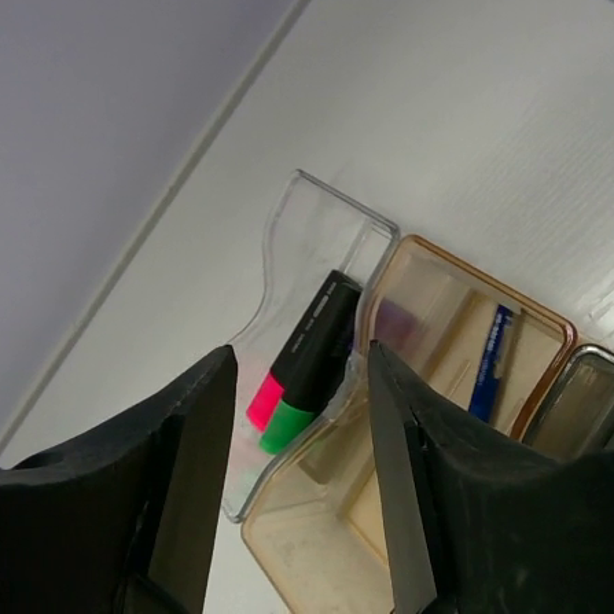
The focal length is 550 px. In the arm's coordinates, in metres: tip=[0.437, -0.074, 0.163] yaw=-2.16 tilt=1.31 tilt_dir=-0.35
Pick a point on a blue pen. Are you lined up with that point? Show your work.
Blue pen: at (489, 374)
Spot straight below the gripper: (509, 404)
Offset right in the picture ≈ -0.006 m
Offset up in the picture ≈ 0.014 m
Picture right, in the arm's axes = (cos(yaw), sin(yaw)) = (cos(-2.16), sin(-2.16)) = (-0.556, -0.831)
Picture up, in the arm's axes = (-sin(yaw), cos(yaw)) = (0.831, -0.556)
Move = offset right × picture right + offset up × picture up = -0.006 × (-0.556, -0.831) + 0.014 × (0.831, -0.556) = (0.015, -0.003) m
New position = tip + move = (0.437, -0.074) + (0.015, -0.003) = (0.452, -0.077) m
Distance to move = √(0.015² + (-0.003)²) = 0.015 m
Lined up (within 0.02 m)? 0.015 < 0.02, so yes
